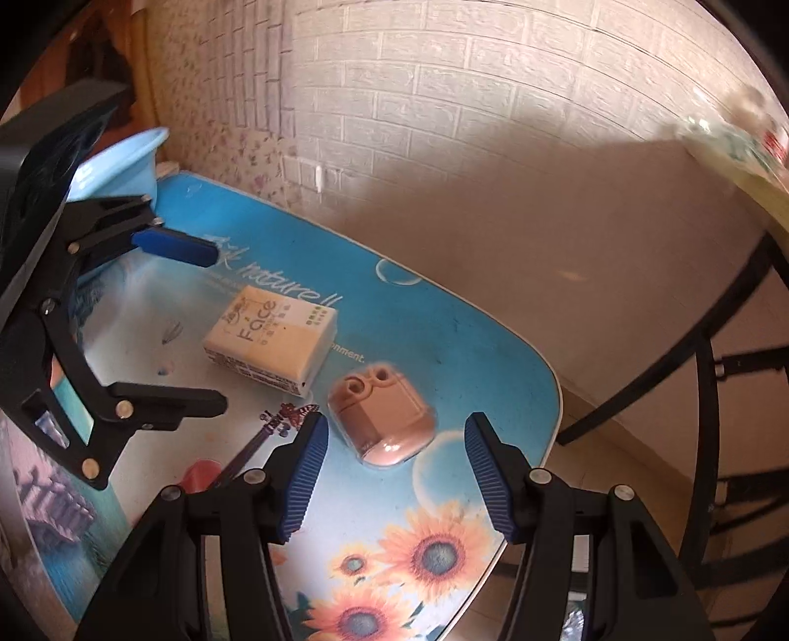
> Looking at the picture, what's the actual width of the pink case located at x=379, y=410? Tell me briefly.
About 36mm across.
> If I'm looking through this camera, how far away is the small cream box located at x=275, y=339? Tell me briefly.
About 140mm.
